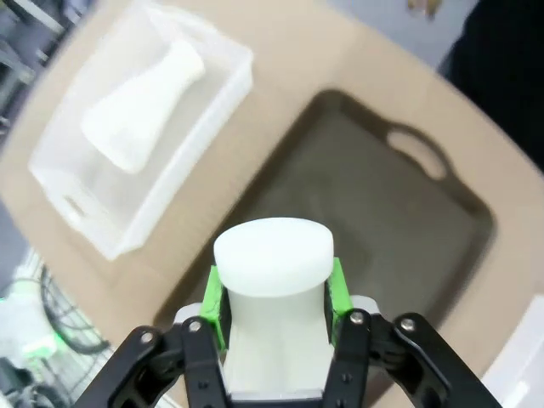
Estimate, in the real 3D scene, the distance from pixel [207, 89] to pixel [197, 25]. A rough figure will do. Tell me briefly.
The distance of pixel [207, 89] from pixel [197, 25] is about 4 inches.
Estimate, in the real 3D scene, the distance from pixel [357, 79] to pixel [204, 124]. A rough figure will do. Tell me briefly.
The distance of pixel [357, 79] from pixel [204, 124] is about 8 inches.
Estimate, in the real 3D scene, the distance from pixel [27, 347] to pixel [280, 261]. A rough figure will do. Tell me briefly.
The distance of pixel [27, 347] from pixel [280, 261] is about 27 inches.
